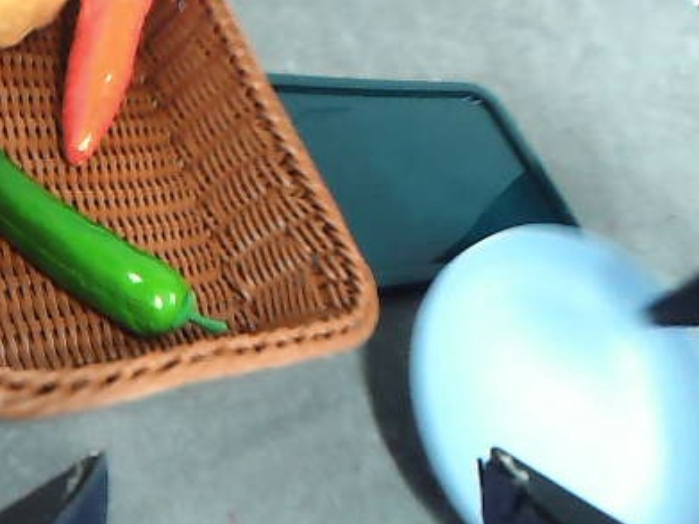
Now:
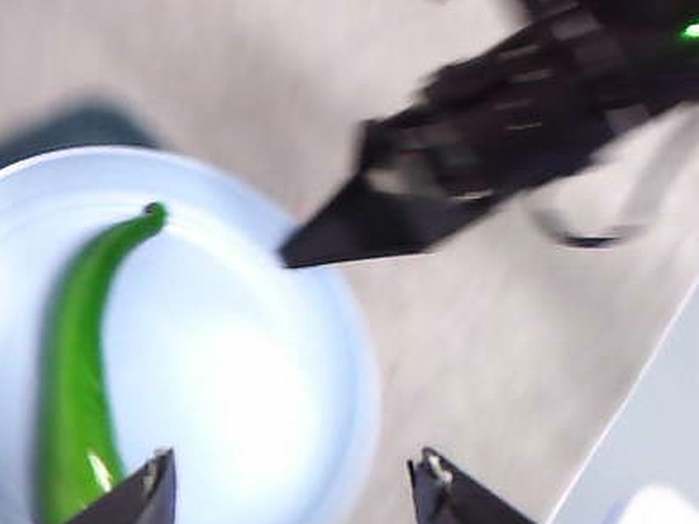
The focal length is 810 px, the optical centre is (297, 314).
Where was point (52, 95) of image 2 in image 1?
[445, 75]
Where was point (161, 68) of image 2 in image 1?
[521, 93]
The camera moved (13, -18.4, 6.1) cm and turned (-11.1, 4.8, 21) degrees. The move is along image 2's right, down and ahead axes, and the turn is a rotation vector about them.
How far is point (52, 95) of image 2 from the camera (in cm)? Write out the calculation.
Same point in image 1: (445, 75)
Lens distortion: small
Without the rotation = (445, 75) rotated by (11.1, -4.8, -21) degrees = (254, -131)
Parallax in y = -131 - 95 = -226 px
Pixels from centre = -131 - 314 = -445 px
Depth = (focal length * move down - pixels from centre * move ahead) / parallax = (810 * (-18.4) - (-445) * 6.1) / (-226) = (-14904 - (-2714.5)) / (-226) = -12189.5 / (-226) = 53.9 cm
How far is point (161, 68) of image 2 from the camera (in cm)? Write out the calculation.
Same point in image 1: (521, 93)
Lens distortion: small
Without the rotation = (521, 93) rotated by (11.1, -4.8, -21) degrees = (337, -139)
Parallax in y = -139 - 68 = -207 px
Pixels from centre = -139 - 314 = -453 px
Depth = (focal length * move down - pixels from centre * move ahead) / parallax = (810 * (-18.4) - (-453) * 6.1) / (-207) = (-14904 - (-2763.3)) / (-207) = -12140.7 / (-207) = 58.7 cm
